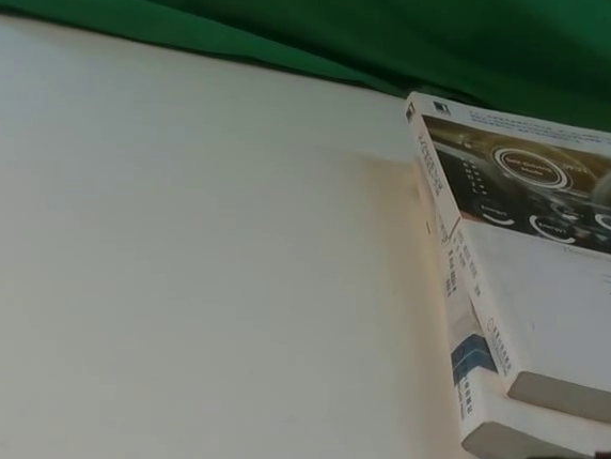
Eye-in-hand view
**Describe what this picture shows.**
Two thick paperback books lie stacked on a plain white surface, with green fabric behind them.

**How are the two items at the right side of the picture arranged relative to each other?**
One book is lying on top of another book.

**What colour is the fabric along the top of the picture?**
Dark green.

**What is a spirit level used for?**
It is used to check whether a surface is perfectly horizontal or vertical.

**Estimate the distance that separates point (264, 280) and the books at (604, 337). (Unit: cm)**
Approx. 13.5cm.

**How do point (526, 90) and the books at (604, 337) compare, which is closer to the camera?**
The books at (604, 337).

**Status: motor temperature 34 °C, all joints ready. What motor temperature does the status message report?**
34 °C.

